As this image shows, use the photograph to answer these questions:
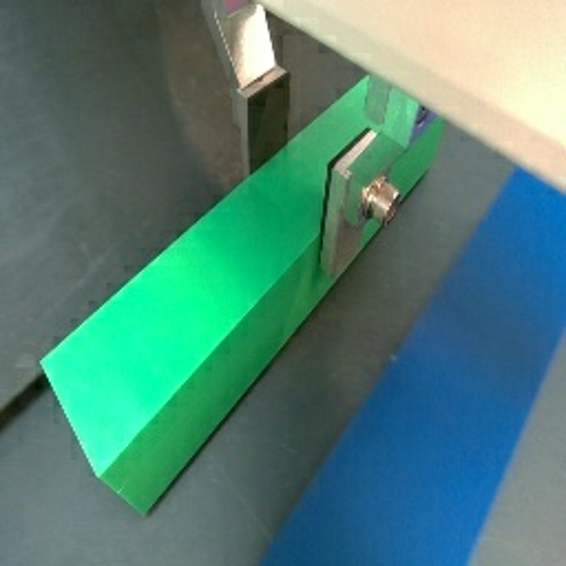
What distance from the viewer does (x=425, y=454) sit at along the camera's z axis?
0.095 metres

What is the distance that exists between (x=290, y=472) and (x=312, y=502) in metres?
0.040

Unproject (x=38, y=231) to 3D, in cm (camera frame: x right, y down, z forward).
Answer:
(-9.6, -1.7, 13.9)

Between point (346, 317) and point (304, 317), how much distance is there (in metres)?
0.022

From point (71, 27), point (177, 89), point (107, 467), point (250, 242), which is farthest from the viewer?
point (177, 89)

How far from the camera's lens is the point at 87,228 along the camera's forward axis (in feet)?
0.487

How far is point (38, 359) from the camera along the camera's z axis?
0.139m

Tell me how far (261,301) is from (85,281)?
0.084 meters

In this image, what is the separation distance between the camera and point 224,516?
122mm

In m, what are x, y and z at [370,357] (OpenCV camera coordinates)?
(0.041, 0.023, 0.151)

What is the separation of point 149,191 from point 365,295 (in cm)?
10.9

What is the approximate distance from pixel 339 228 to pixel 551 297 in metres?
0.076

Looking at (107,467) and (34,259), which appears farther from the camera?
(34,259)

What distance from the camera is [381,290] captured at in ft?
0.548

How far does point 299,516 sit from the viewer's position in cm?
8.9

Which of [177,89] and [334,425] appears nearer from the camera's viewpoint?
[334,425]

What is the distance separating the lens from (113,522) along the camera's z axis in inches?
4.82

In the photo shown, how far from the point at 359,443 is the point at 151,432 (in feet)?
0.193

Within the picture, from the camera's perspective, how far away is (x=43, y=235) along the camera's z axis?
5.50 inches

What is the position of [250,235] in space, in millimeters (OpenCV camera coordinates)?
(-9, -14, 126)

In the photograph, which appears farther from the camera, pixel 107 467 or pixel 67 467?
pixel 67 467

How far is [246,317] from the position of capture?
4.41 inches

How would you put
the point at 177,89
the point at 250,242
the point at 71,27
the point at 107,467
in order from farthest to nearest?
the point at 177,89
the point at 71,27
the point at 250,242
the point at 107,467
